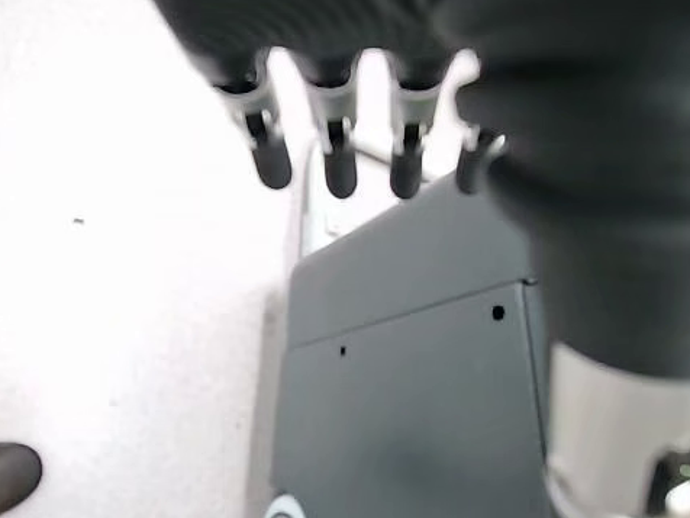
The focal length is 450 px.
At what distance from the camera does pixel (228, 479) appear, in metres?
From the viewpoint of this photo, pixel (228, 479) is 0.552 m away.

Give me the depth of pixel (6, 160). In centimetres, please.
The camera is separated from pixel (6, 160) by 57.7 cm.

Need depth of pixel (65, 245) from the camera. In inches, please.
The estimated depth of pixel (65, 245) from the camera is 22.5 in.

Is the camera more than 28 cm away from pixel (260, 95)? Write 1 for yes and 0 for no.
0

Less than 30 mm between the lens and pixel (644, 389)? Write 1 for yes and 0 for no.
0

